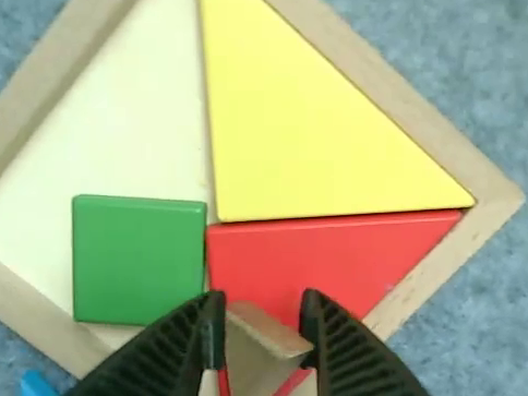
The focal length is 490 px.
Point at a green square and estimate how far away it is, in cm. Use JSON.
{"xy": [140, 256], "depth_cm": 13.3}
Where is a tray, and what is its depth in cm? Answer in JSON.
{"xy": [31, 93], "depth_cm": 12.7}
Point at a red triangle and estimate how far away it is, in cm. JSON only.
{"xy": [356, 251], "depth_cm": 13.1}
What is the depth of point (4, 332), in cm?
14.8
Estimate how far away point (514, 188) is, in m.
0.130
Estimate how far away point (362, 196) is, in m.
0.129
